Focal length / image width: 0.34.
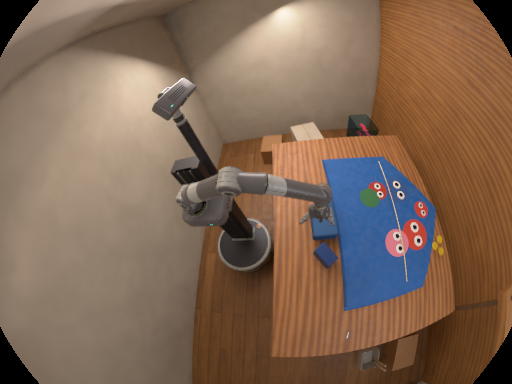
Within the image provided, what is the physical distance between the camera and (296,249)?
116.7 cm

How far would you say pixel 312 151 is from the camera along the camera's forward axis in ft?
5.348

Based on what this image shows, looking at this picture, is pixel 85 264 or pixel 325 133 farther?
pixel 325 133

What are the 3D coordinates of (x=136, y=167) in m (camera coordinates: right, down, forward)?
(-1.009, -0.207, 1.225)

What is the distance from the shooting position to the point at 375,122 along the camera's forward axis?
2325 mm

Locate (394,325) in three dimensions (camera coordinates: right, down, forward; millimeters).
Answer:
(930, 896, 653)

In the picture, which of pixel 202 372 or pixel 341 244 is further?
pixel 202 372

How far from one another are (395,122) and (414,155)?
1.920 feet

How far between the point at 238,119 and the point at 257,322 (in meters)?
2.925

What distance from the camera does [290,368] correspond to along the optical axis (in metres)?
1.113

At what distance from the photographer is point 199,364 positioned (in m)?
1.261

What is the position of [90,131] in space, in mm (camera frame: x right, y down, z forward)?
(-1134, -415, 758)

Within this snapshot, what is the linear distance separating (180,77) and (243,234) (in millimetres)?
2146

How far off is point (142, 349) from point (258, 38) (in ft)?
11.559

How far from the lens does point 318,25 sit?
137.4 cm

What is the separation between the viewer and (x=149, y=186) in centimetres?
137.3

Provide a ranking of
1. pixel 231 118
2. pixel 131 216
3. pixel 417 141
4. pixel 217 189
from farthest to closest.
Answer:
pixel 231 118, pixel 417 141, pixel 131 216, pixel 217 189

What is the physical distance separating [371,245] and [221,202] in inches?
42.25

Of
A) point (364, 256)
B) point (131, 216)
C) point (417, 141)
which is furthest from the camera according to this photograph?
point (417, 141)

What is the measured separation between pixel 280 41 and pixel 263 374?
391.5 centimetres

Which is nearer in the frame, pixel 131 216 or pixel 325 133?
pixel 131 216

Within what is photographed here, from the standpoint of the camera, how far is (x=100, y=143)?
0.856 m

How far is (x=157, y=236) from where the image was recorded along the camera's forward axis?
139.8 centimetres
